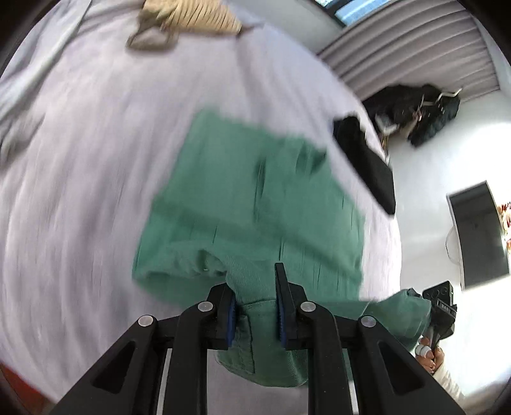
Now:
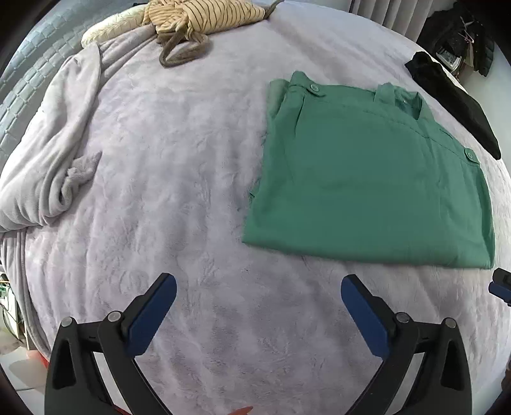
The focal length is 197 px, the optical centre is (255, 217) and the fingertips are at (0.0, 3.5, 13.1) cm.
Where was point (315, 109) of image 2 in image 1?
[222, 145]
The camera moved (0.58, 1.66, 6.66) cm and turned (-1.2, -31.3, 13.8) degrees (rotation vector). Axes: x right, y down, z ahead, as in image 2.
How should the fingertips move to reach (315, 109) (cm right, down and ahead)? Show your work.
Match in image 1: (222, 145)
Lens distortion: too large to triangulate
Depth ≈ 24.2 cm
Right of the camera ≈ 8.5 cm
Down from the camera ≈ -15.4 cm
Offset = (right, down, depth) − fingertips = (8.5, -15.4, 24.2) − (0.0, 3.5, 13.1) = (8.5, -18.9, 11.1) cm
Would closing now pinch that exact spot? no
